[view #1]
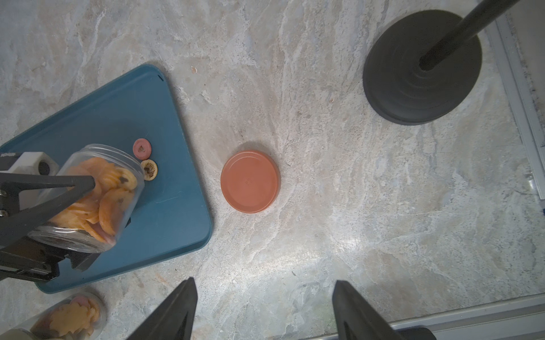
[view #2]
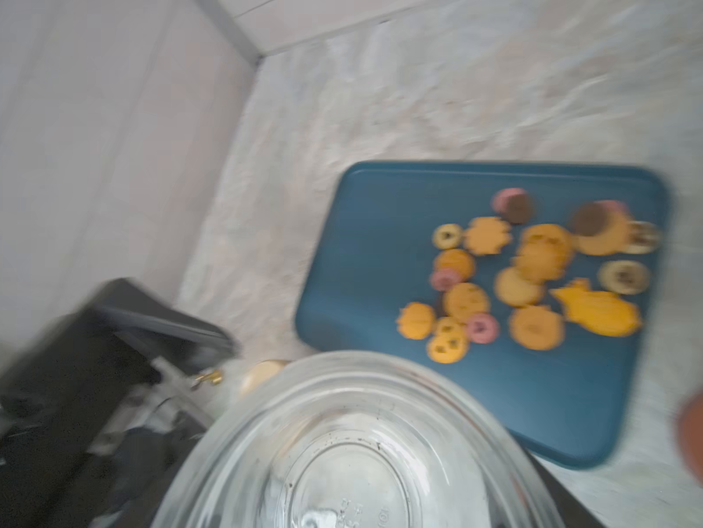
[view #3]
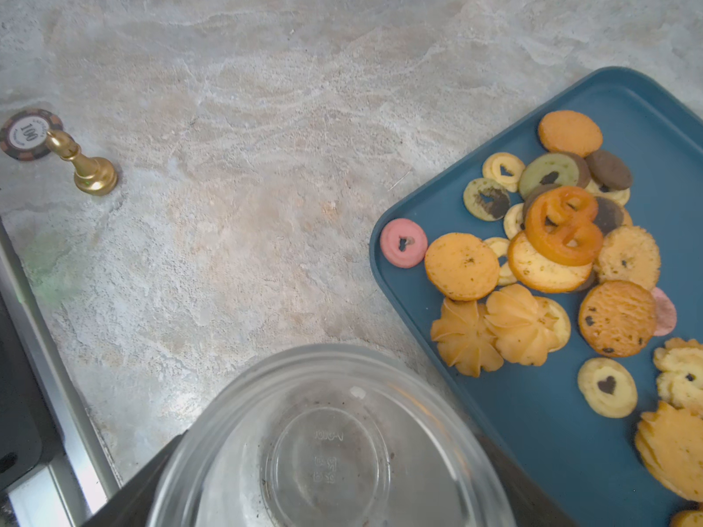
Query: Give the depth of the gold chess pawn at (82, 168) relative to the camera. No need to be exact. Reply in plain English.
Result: About 18 centimeters from the camera.
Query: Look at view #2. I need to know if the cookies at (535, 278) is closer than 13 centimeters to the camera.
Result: no
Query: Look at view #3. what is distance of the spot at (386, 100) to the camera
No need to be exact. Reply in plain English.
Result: I'd estimate 25 centimeters.
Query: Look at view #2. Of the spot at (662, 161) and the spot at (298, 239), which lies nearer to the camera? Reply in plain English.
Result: The spot at (662, 161), I think.
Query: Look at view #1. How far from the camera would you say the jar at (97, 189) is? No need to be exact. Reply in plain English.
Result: Close to 23 centimeters.
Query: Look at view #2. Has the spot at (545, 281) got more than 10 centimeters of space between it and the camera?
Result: yes
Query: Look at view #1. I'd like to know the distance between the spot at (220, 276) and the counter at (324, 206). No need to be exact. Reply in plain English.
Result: Close to 19 centimeters.
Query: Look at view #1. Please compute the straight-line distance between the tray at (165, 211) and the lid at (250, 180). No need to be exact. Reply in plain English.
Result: About 15 centimeters.
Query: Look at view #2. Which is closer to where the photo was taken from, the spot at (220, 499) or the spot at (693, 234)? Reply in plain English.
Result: It looks like the spot at (220, 499) is nearer.
